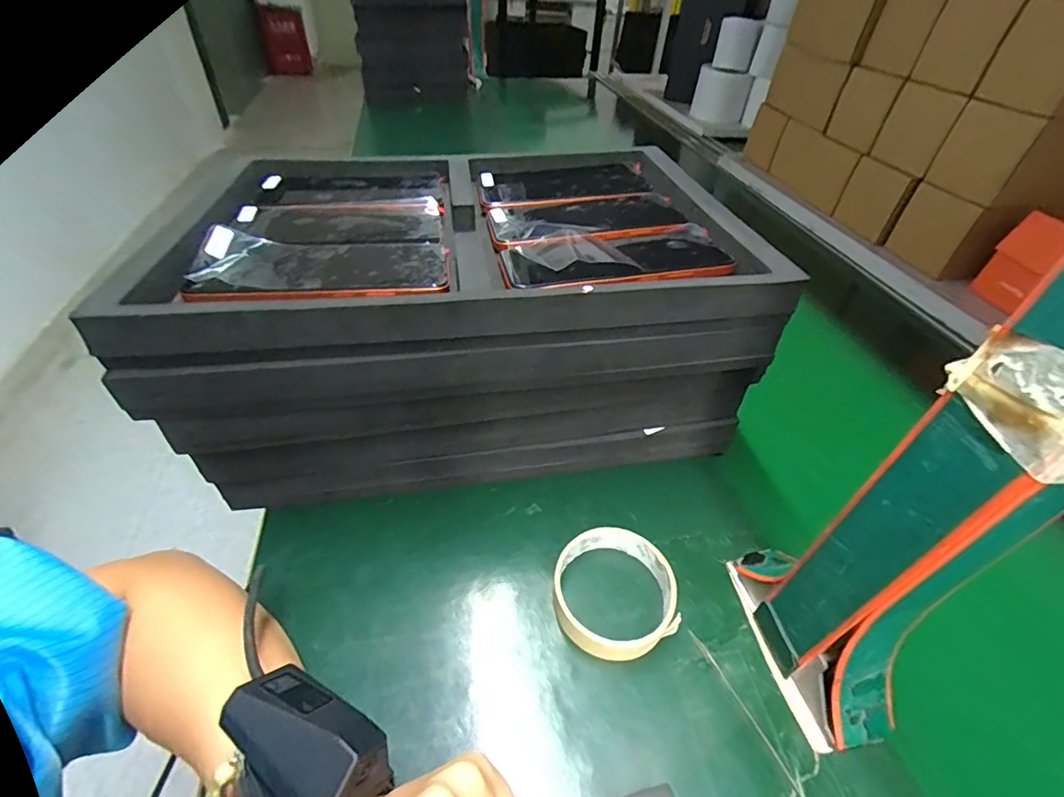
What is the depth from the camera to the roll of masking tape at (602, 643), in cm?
33.5
